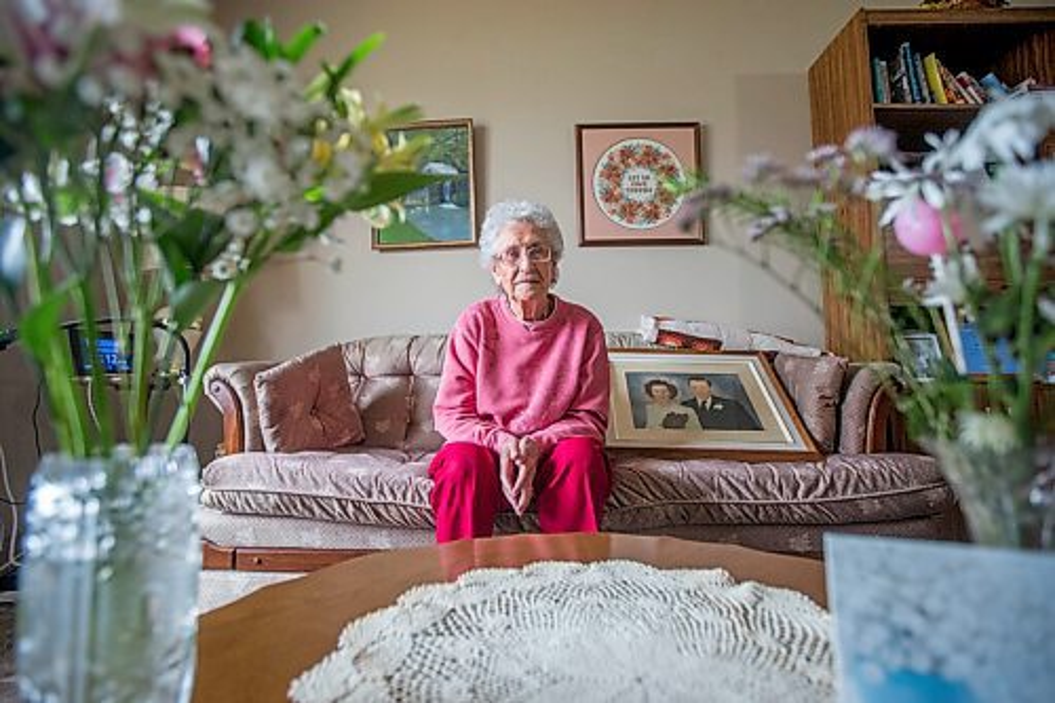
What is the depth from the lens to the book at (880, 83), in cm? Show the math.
Edge pixels: (879, 57), (883, 103)
True size across the line of sight ≈ 17.0 cm
Size in pixels = √((883 − 879)² + (103 − 57)²) = 46 px
Focal length ≈ 690 px
Depth = focal length × true size ÷ size in pixels = 690 × 17.0 ÷ 46 = 255.0 cm
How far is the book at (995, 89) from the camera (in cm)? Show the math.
Edge pixels: (989, 73), (999, 99)
True size across the line of sight ≈ 10.6 cm
Size in pixels = √((999 − 989)² + (99 − 73)²) = 28 px
Depth = focal length × true size ÷ size in pixels = 690 × 10.6 ÷ 28 = 261.2 cm
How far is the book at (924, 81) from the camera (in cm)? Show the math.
Edge pixels: (918, 53), (928, 103)
True size across the line of sight ≈ 19.0 cm
Size in pixels = √((928 − 918)² + (103 − 53)²) = 51 px
Depth = focal length × true size ÷ size in pixels = 690 × 19.0 ÷ 51 = 257.1 cm
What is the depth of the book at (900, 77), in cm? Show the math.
Edge pixels: (900, 45), (904, 103)
True size across the line of sight ≈ 21.6 cm
Size in pixels = √((904 − 900)² + (103 − 45)²) = 58 px
Depth = focal length × true size ÷ size in pixels = 690 × 21.6 ÷ 58 = 257.0 cm
